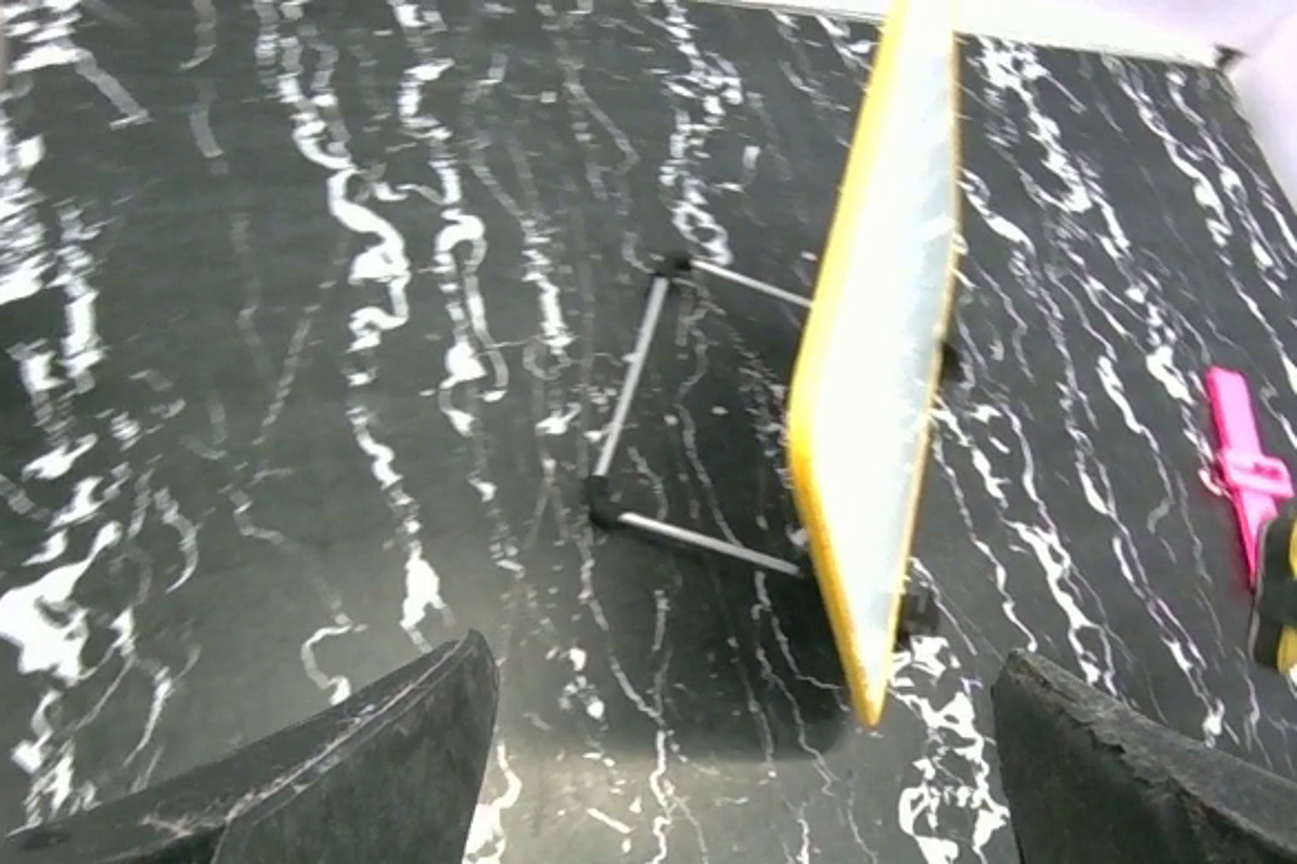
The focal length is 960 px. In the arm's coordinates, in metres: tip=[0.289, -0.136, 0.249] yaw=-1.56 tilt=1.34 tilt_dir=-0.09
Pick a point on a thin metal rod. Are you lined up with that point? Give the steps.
Thin metal rod: pixel (660, 283)
Spot straight below the gripper: (484, 856)
Error right in the image ≈ 0.053 m
Error up in the image ≈ 0.279 m
Image right, in the arm's axes = (cos(yaw), sin(yaw)) = (cos(-1.56), sin(-1.56)) = (0.011, -1.000)
Image up, in the arm's axes = (-sin(yaw), cos(yaw)) = (1.000, 0.011)
Move = error right × image right + error up × image up = 0.053 × (0.011, -1.000) + 0.279 × (1.000, 0.011) = (0.280, -0.050) m
New position = tip + move = (0.289, -0.136) + (0.280, -0.050) = (0.569, -0.186) m
Distance to move = √(0.280² + (-0.050)²) = 0.284 m
Lined up (within 0.02 m)? 0.284 ≥ 0.02, so no
